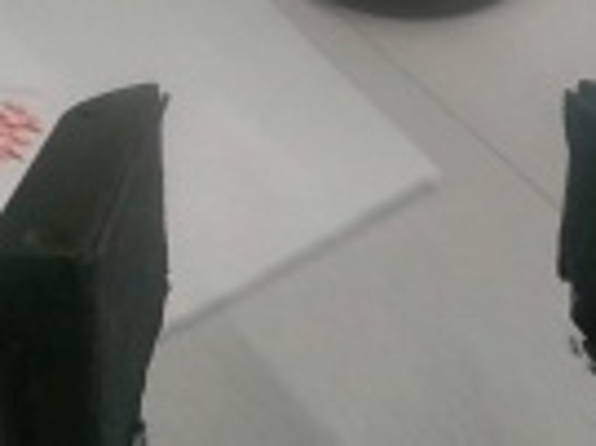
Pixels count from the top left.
Which is nearer to the camera, would you say: pixel [41, 417] or pixel [399, 81]?
Answer: pixel [41, 417]
Pixel [399, 81] from pixel [399, 328], distance? I need it in inches. Just the number.
Answer: 2.3
Compared with pixel [470, 77], is pixel [399, 328] closer to the camera? Answer yes or no.
Answer: yes
